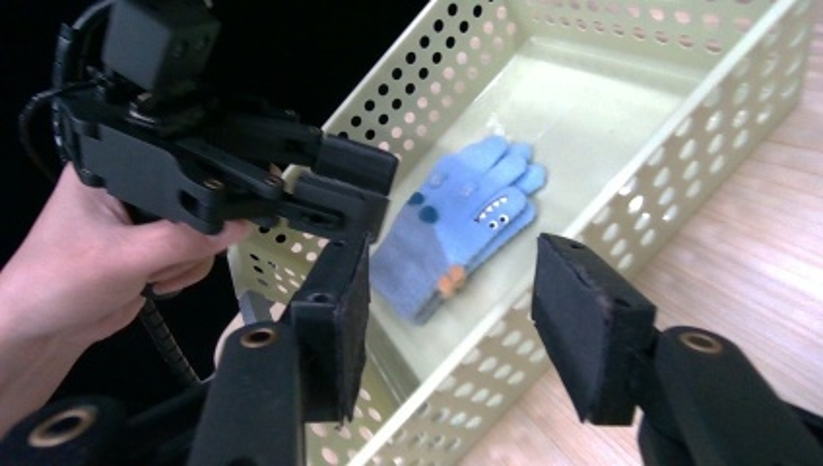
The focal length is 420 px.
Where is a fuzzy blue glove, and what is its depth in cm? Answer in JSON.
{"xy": [470, 208], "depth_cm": 26.7}
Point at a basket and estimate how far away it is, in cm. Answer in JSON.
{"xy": [643, 88], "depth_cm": 25.7}
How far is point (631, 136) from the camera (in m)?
0.25
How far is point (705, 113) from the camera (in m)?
0.16
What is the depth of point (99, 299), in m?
0.20
